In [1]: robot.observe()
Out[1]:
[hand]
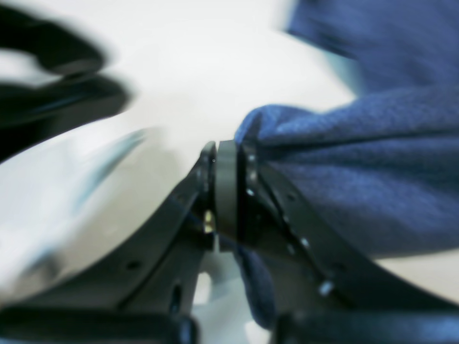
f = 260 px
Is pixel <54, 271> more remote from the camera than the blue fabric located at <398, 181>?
yes
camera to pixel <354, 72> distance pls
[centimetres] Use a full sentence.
From the viewpoint of this photo, pixel <354, 72> is 17.0 cm away.
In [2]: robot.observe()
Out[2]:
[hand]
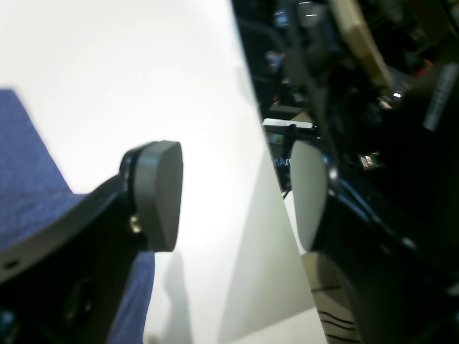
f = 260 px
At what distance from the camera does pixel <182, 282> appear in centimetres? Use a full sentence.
The distance between the camera and pixel <182, 282> comes out to 27.9 cm.
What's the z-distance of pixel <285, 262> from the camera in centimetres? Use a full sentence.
Pixel <285, 262> lies at roughly 36.2 cm from the camera.
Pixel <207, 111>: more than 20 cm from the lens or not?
yes
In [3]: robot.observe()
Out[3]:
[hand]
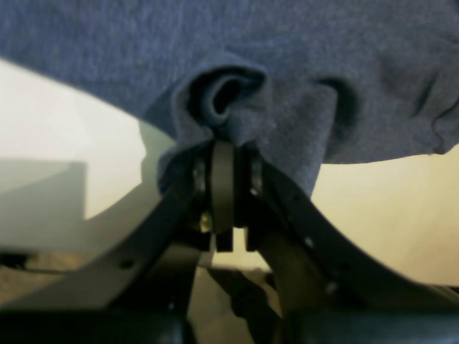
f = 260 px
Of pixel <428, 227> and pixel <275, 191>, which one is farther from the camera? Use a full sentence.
For pixel <275, 191> versus pixel <428, 227>, the deeper object is pixel <428, 227>.
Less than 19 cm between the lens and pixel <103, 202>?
yes
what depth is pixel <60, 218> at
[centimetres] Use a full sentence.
Measured from the camera, pixel <60, 218> is 12.0 cm away.
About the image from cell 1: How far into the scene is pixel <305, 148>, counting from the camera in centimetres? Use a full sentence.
Pixel <305, 148> appears at a camera distance of 14.5 cm.
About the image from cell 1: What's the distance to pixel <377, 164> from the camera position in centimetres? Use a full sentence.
The estimated depth of pixel <377, 164> from the camera is 14.2 cm.
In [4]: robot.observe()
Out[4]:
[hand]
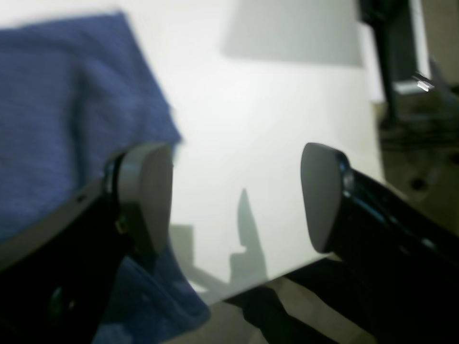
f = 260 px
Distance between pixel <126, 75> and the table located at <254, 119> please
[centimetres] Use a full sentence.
Between pixel <126, 75> and the table located at <254, 119>, the distance is 9.9 cm.
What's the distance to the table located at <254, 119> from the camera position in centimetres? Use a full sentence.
Along the camera's viewing axis, the table located at <254, 119> is 21.7 cm out.
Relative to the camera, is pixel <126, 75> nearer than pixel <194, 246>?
yes
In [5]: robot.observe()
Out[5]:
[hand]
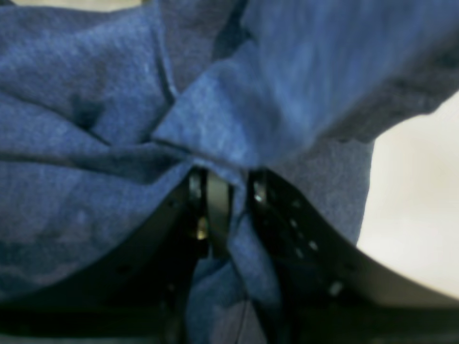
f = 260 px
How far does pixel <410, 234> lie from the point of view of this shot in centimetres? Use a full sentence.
Pixel <410, 234> appears at a camera distance of 15.6 cm.
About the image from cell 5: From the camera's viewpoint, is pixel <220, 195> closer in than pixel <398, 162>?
yes
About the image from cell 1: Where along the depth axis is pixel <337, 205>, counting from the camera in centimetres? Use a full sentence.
Seen from the camera, pixel <337, 205> lies at a depth of 13.7 cm.
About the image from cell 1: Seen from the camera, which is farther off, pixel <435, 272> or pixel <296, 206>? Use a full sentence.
Of the pair pixel <435, 272> and pixel <296, 206>, the one farther out is pixel <435, 272>.
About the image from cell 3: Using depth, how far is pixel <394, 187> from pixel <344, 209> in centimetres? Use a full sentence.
The actual distance between pixel <394, 187> and pixel <344, 209> is close to 4.9 cm.
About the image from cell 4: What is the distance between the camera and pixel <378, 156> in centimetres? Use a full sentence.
Pixel <378, 156> appears at a camera distance of 27.0 cm.
